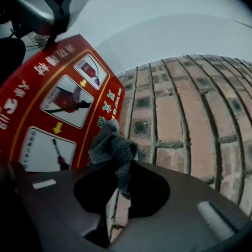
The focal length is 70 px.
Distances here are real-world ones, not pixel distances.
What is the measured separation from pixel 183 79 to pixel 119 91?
0.609ft

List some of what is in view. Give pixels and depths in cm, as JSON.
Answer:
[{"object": "rough brick wall", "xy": [189, 123], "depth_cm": 11.5}]

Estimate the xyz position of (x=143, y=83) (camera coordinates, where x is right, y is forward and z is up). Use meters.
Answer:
(0.057, 0.225, 0.143)

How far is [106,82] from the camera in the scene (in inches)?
5.92

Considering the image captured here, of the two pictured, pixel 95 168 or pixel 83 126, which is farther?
pixel 83 126

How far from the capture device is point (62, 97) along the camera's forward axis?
2.98 inches

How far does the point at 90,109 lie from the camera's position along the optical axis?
0.115 metres

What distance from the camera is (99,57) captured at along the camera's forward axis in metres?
0.130

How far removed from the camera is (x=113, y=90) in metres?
0.171

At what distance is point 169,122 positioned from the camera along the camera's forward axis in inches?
5.39

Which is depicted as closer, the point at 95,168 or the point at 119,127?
the point at 95,168

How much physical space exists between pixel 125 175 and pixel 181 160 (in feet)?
0.304

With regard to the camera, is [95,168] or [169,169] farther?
[169,169]

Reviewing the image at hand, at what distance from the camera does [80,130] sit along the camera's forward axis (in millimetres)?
96

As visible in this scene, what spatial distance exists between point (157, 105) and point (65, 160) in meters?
0.201

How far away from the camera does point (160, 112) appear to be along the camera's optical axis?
0.509 ft

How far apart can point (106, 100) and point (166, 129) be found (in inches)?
5.28

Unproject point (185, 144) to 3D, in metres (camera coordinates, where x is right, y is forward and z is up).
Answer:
(0.102, 0.107, -0.031)
